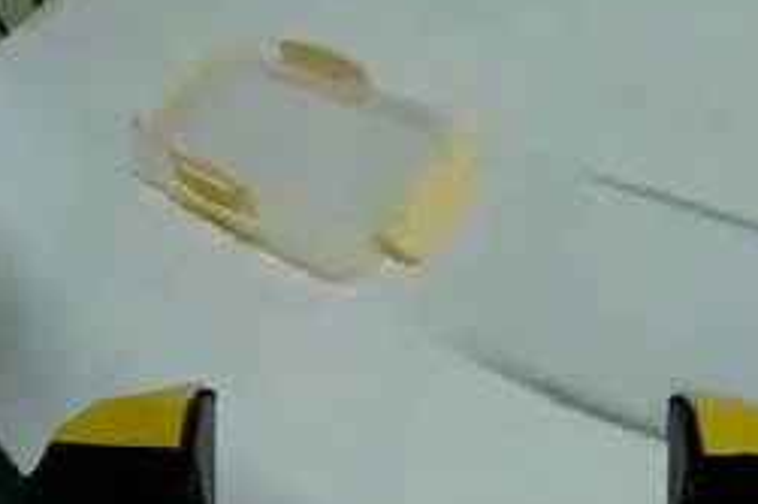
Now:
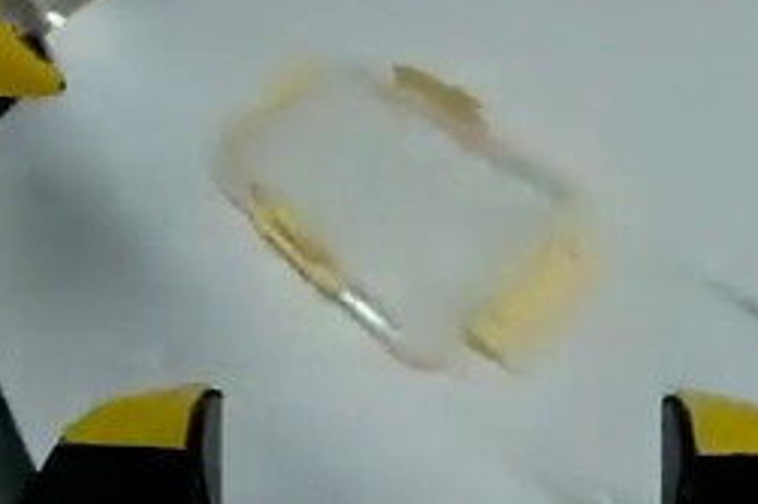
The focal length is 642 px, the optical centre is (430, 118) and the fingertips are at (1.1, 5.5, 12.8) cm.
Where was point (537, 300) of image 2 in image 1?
[435, 211]
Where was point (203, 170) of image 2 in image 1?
[123, 162]
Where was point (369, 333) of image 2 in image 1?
[292, 263]
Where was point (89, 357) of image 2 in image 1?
[40, 339]
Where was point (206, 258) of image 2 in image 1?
[135, 232]
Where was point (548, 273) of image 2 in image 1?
[442, 188]
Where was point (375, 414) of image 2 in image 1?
[310, 327]
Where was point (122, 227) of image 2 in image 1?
[54, 224]
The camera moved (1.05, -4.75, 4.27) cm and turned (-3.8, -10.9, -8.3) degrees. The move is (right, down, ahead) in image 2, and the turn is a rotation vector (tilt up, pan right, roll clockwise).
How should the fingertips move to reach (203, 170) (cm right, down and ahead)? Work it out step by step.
Match in image 1: (123, 162)
Lens distortion: large, but it has little effect on this depth
Without the rotation = (123, 162) rotated by (3.8, 10.9, 8.3) degrees = (262, 85)
Parallax in y = 85 - 170 = -85 px
Pixels from centre = 85 - 118 = -33 px
Depth = (focal length * move down - pixels from centre * move ahead) / parallax = (642 * (-4.75) - (-33) * 4.27) / (-85) = (-3049.5 - (-140.91)) / (-85) = -2908.59 / (-85) = 34.2 cm
Right of the camera ≈ -12.7 cm
Down from the camera ≈ 2.9 cm
Offset = (right, down, depth) - fingertips = (-12.7, 2.9, 34.2) - (1.1, 5.5, 12.8) = (-13.8, -2.6, 21.4) cm
Between the fingers? no
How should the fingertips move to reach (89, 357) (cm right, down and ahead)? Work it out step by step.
Match in image 1: (40, 339)
Lens distortion: too large to triangulate
Depth ≈ 26.2 cm
Right of the camera ≈ -16.4 cm
Down from the camera ≈ 11.5 cm
Offset = (right, down, depth) - fingertips = (-16.4, 11.5, 26.2) - (1.1, 5.5, 12.8) = (-17.5, 6.0, 13.4) cm
Between the fingers? no
